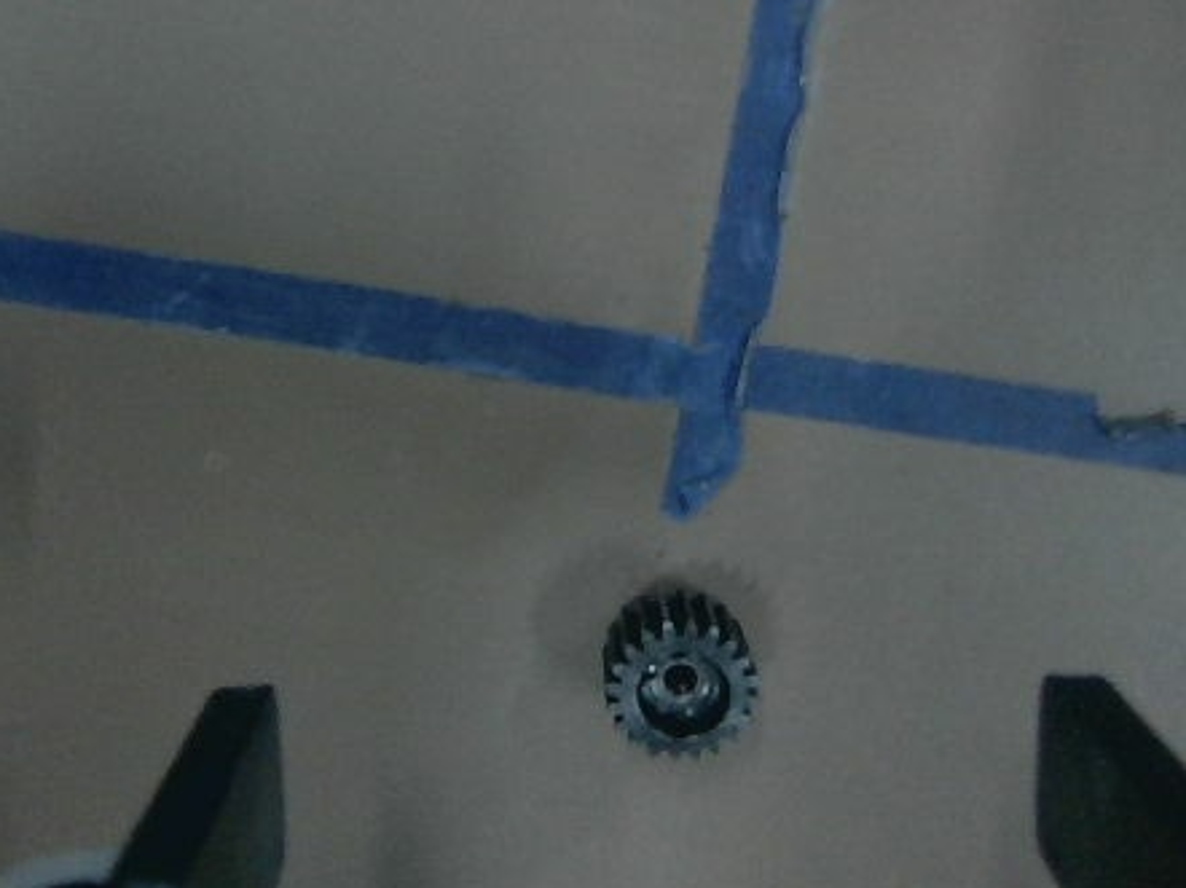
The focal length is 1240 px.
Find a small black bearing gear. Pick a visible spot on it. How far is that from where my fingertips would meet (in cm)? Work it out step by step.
Where the fingertips would meet: at (651, 708), depth ≈ 16.0 cm
Small black bearing gear: at (674, 661), depth ≈ 17.9 cm
Ahead = object depth − fingertip depth = 17.9 − 16.0 = 1.9 cm
Right of the fingertips ≈ 0.5 cm
Down from the fingertips ≈ 0.0 cm
Distance = √(ahead² + right² + down²) = √(1.9² + 0.5² + 0.0²) = 2.0 cm
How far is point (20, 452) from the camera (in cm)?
18.0
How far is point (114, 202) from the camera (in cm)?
17.5
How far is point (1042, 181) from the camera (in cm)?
17.6
